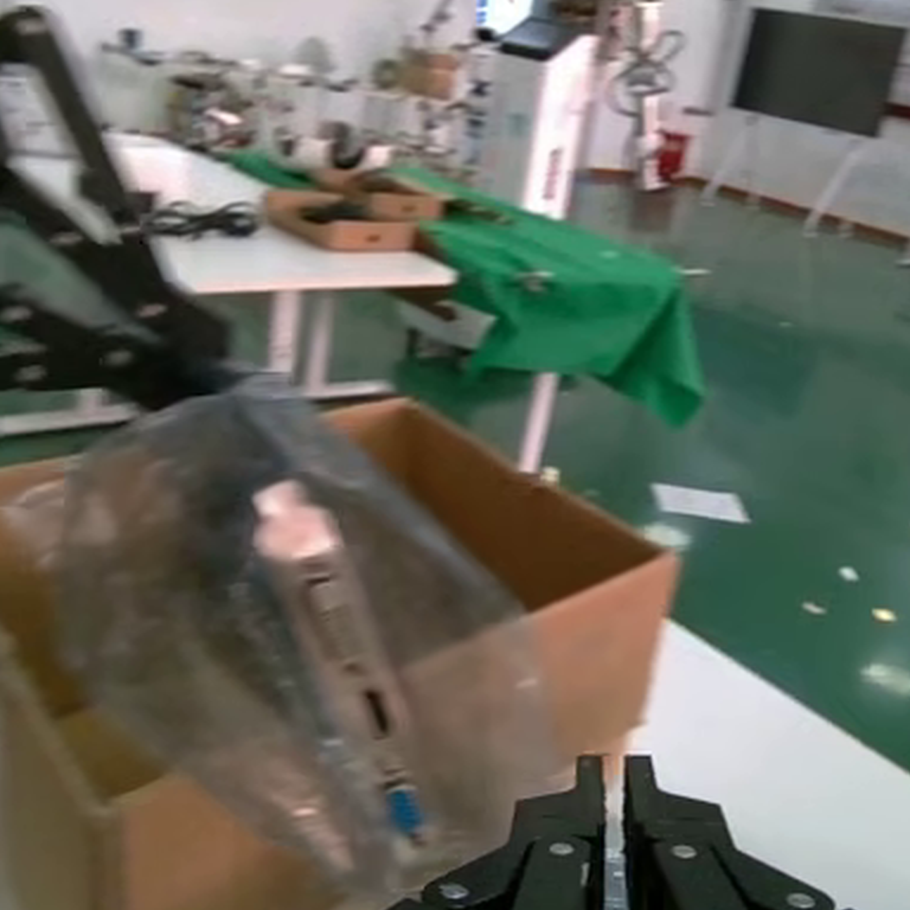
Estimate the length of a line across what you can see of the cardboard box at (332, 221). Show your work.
True span: about 28.9 cm
Endpoints: (266, 199), (413, 248)
Span in the image = sqrt((413 - 266)^2 + (248 - 199)^2) = 155 px
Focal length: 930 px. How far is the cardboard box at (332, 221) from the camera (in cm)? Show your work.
Depth = focal length * true span / span in the image = 930 * 28.9 / 155 = 173.4 cm
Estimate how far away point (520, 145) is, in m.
3.14
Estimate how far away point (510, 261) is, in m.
1.80
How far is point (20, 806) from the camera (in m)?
0.35
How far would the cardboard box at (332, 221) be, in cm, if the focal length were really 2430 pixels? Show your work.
Depth = focal length * true span / span in the image = 2430 * 28.9 / 155 = 453.1 cm
